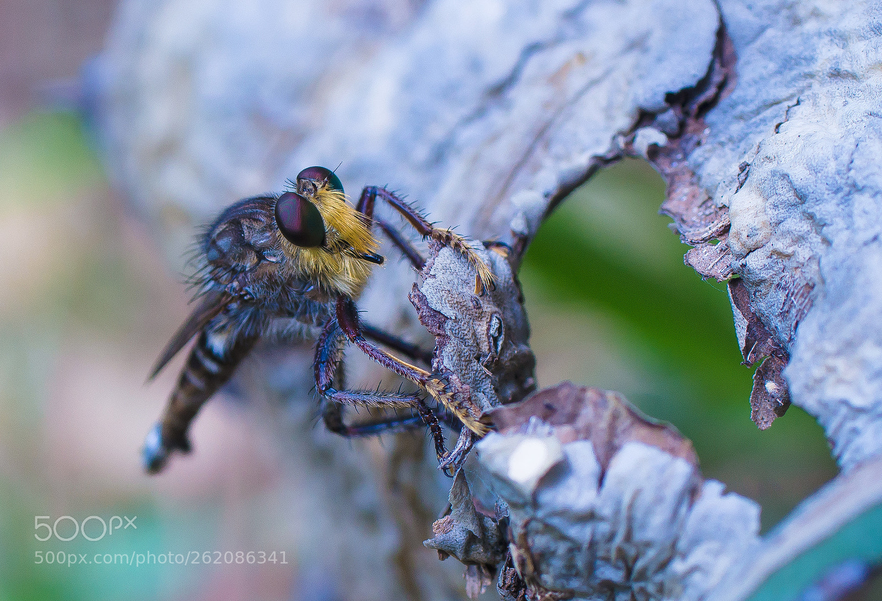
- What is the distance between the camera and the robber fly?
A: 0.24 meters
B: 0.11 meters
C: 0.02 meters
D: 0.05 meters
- D
